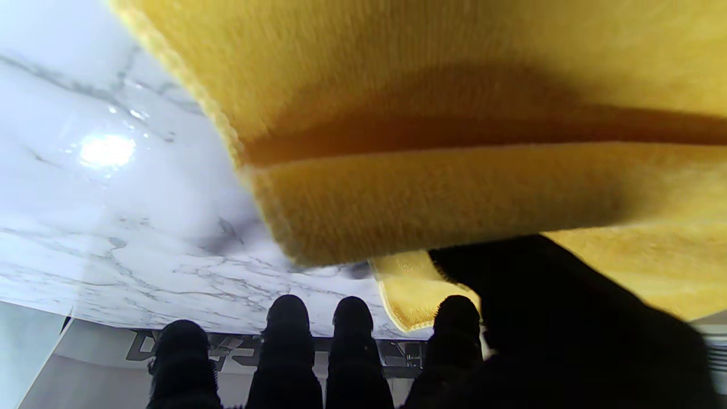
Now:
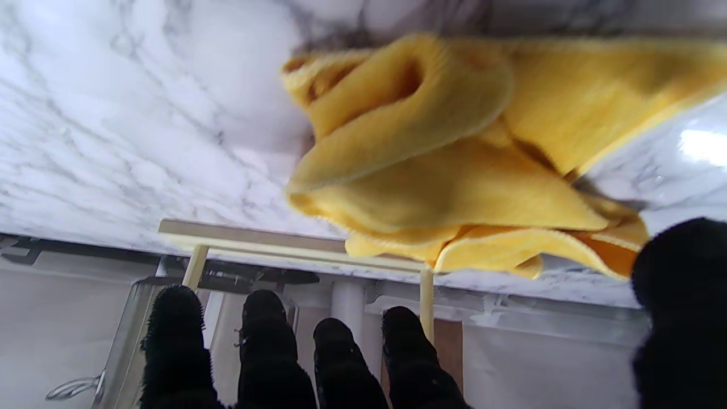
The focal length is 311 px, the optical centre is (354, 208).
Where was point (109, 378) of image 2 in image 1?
out of view
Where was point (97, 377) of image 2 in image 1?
out of view
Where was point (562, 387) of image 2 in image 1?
out of view
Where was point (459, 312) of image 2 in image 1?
out of view
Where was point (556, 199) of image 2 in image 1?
out of view
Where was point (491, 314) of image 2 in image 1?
out of view
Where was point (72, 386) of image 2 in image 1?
out of view
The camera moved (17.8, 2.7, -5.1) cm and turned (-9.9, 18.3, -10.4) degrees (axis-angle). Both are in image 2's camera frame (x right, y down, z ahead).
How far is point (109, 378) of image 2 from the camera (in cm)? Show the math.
In image 1: out of view, so can't triangulate
Depth ~ 45.4 cm
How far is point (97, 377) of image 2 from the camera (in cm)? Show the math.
In image 1: out of view, so can't triangulate
Depth ~ 44.9 cm
